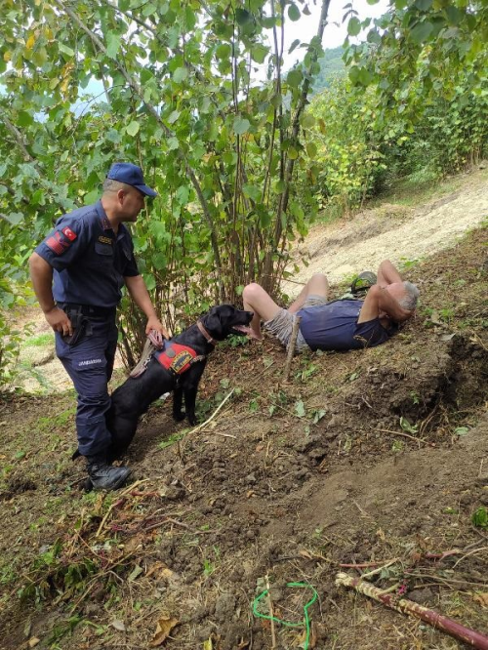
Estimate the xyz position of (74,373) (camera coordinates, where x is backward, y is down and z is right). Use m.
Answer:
(-2.95, 0.30, -1.05)

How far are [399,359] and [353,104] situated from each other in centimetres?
1019

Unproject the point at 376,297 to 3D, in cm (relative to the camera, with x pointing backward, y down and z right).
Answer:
(-362, -21, 100)

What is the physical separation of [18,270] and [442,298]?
11.6 feet

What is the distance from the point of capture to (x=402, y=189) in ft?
40.8

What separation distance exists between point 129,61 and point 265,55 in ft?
4.23

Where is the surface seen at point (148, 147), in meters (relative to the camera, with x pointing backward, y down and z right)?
(-3.67, -1.37, -0.73)

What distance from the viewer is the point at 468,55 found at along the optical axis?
12.4 ft

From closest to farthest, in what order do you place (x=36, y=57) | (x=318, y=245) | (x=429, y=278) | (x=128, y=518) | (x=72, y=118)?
(x=128, y=518)
(x=36, y=57)
(x=72, y=118)
(x=429, y=278)
(x=318, y=245)

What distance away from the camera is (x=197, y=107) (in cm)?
331

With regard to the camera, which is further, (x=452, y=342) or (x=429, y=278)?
(x=429, y=278)

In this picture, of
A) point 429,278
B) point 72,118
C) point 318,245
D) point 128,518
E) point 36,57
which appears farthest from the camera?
point 318,245

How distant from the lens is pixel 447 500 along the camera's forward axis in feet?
6.69

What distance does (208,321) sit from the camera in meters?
3.43

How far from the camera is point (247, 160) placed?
4.12 m

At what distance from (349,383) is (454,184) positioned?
9.28 meters

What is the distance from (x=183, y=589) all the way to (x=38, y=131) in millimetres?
3309

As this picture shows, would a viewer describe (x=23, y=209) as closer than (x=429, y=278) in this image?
Yes

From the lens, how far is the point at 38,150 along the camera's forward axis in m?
3.42

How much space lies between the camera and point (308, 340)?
12.7 ft

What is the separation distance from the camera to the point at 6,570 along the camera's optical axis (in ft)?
7.69

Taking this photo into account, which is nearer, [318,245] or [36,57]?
[36,57]

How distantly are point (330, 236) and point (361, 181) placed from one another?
2.08 m
